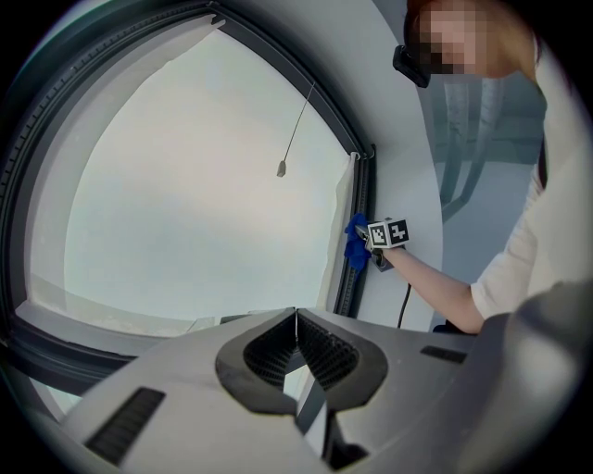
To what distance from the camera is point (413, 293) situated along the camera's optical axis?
0.36 m

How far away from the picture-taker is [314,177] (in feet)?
1.33

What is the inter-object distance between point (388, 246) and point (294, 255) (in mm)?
236

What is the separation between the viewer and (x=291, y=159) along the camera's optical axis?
336mm

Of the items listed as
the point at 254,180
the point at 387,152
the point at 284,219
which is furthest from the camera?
the point at 387,152

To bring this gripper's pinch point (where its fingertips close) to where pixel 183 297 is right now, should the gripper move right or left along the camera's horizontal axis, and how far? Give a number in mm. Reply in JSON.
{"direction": "left", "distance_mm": 196}

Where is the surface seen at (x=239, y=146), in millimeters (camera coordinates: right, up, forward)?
(-113, 183, 238)

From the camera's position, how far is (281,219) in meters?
0.33

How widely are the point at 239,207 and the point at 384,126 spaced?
695 millimetres

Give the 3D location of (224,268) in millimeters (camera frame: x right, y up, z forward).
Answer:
(-132, -57, 239)

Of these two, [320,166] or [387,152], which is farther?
[387,152]

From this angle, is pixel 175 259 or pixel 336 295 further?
pixel 336 295

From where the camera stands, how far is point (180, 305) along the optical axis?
182 millimetres

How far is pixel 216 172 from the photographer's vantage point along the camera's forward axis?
21.5cm

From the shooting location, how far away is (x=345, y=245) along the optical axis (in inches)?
20.00

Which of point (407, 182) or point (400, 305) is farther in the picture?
point (407, 182)

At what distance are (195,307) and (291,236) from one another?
26.0 cm

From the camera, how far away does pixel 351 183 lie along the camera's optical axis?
0.55 meters

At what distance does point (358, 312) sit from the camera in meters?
0.46

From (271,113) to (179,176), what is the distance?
26.8 cm

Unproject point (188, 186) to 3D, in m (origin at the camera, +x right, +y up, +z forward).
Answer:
(-0.174, 0.084, 0.186)

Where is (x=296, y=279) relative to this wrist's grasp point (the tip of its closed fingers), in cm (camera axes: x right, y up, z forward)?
(-0.6, -6.0, 26.9)

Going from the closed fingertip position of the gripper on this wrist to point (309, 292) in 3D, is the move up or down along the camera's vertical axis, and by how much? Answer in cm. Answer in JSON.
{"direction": "down", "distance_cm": 11.6}

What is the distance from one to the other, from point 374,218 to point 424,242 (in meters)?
0.21

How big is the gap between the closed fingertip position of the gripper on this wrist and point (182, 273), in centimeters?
20.8

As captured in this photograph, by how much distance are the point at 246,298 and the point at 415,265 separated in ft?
1.26

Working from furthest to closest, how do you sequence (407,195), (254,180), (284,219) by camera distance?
(407,195)
(284,219)
(254,180)
